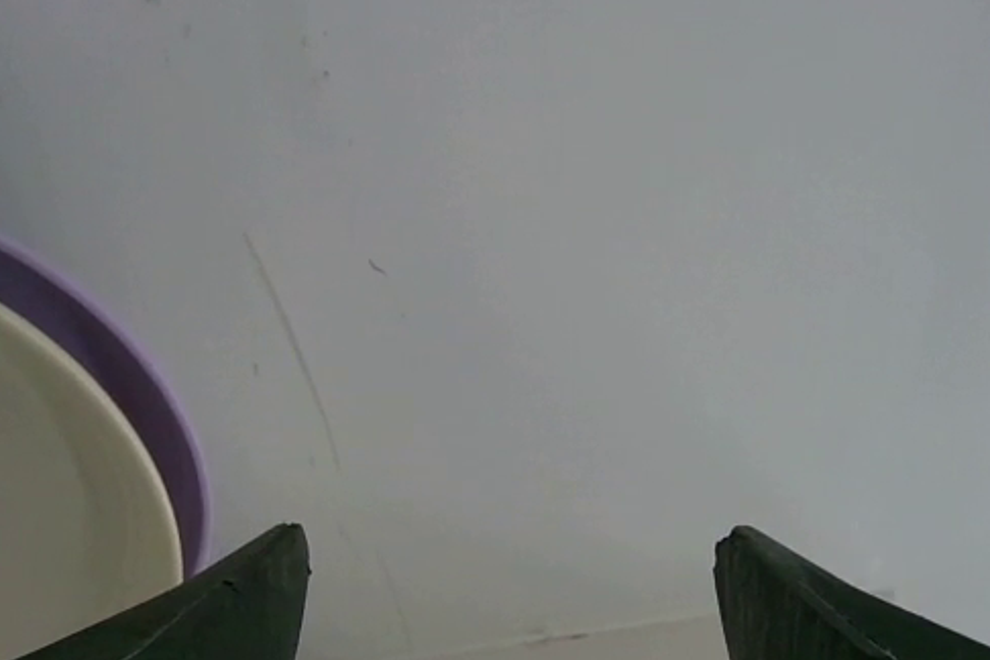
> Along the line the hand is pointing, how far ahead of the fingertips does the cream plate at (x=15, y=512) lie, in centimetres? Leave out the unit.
5.1
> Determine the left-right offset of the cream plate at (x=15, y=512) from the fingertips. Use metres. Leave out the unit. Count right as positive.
-0.143
